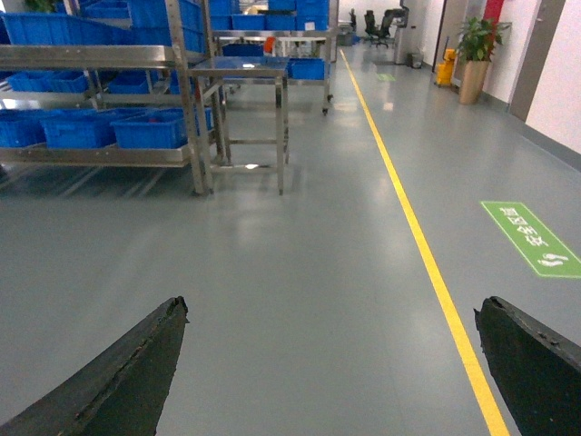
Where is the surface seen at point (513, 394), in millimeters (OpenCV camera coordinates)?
(52, 40, 87)

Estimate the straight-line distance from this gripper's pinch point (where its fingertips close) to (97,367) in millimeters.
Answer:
57

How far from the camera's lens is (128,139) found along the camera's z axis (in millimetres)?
2093

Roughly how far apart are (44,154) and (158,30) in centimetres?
100.9

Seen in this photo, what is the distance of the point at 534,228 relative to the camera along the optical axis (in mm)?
2040

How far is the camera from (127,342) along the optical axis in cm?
7.8

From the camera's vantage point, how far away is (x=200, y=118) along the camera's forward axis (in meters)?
2.16

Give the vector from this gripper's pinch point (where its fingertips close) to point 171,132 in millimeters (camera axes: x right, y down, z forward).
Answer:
(-725, -564, 1973)

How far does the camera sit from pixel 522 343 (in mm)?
84

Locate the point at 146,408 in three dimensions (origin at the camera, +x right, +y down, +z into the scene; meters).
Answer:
(-0.033, 0.039, 0.079)

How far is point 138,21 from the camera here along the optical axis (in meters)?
2.20

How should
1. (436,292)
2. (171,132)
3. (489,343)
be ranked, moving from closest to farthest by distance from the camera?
(489,343) < (436,292) < (171,132)

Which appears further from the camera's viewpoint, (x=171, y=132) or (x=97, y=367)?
(x=171, y=132)

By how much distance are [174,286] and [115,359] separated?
1.65 metres

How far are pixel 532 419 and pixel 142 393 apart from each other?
86 mm

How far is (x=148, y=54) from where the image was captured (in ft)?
5.99

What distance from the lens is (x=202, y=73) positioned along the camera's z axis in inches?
79.16

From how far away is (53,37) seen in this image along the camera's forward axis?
6.135 ft

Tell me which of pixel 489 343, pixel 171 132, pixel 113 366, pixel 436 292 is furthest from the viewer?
pixel 171 132

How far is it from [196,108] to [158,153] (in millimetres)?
341

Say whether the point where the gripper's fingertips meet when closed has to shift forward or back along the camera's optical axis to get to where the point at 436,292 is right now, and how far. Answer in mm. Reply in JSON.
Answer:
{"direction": "forward", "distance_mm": 1477}

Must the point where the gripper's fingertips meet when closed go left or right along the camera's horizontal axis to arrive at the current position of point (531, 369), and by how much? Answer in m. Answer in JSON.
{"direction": "right", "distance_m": 0.044}

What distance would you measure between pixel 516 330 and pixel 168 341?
83mm

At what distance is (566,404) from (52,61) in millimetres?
2389

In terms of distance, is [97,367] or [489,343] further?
[489,343]

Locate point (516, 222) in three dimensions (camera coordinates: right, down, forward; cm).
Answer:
(127.2, -2.9, 210.0)

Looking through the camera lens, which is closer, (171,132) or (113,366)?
(113,366)
